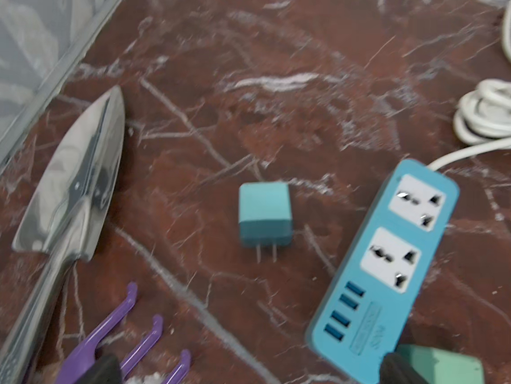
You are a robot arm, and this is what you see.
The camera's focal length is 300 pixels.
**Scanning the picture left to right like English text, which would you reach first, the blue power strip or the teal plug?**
the teal plug

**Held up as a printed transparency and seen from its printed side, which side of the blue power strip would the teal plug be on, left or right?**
left

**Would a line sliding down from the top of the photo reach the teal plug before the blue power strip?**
yes

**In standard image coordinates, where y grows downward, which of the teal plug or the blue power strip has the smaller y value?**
the teal plug

